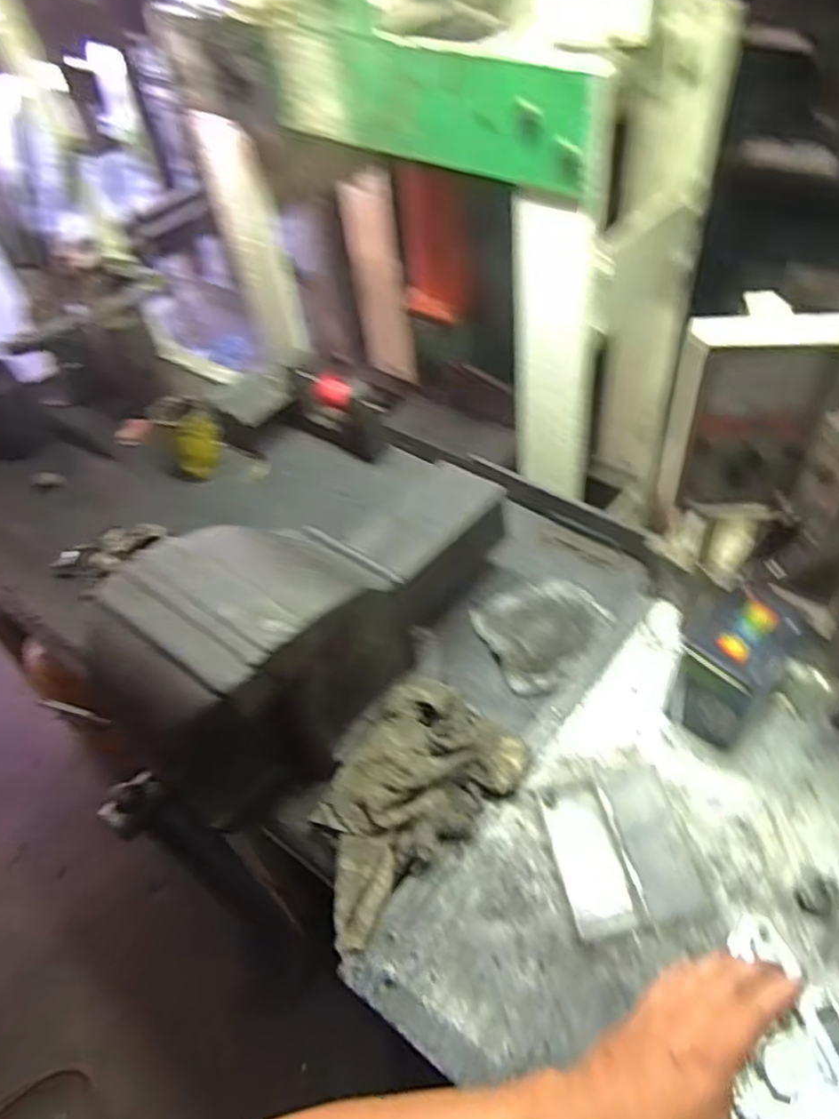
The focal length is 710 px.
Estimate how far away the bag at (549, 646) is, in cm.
94.2
